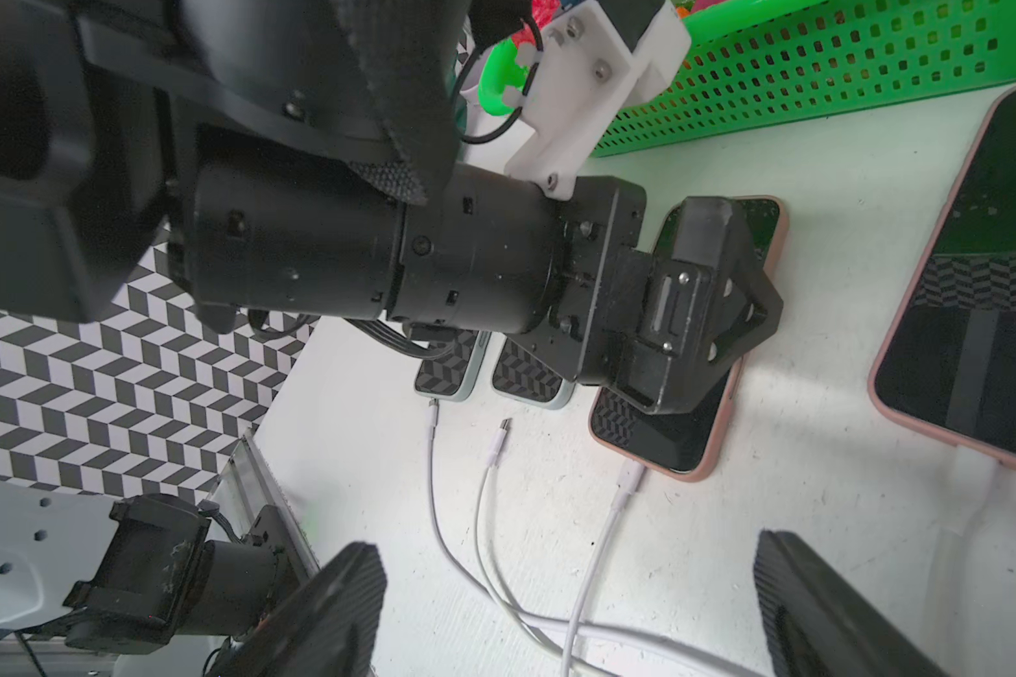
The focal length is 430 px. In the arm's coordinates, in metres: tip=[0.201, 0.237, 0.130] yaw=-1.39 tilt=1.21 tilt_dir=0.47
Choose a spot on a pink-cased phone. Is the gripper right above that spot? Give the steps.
Pink-cased phone: at (926, 427)
Going straight down, the gripper lands at: (725, 598)
Error right in the picture ≈ 0.084 m
Error up in the picture ≈ 0.045 m
Picture right, in the arm's axes = (cos(yaw), sin(yaw)) = (cos(-1.39), sin(-1.39)) = (0.180, -0.984)
Picture up, in the arm's axes = (-sin(yaw), cos(yaw)) = (0.984, 0.180)
Move = error right × picture right + error up × picture up = 0.084 × (0.180, -0.984) + 0.045 × (0.984, 0.180) = (0.059, -0.075) m
Goal = tip + move = (0.201, 0.237) + (0.059, -0.075) = (0.260, 0.162) m
Length of the move = √(0.059² + (-0.075)²) = 0.095 m
Lined up (within 0.02 m)? 0.095 ≥ 0.02, so no
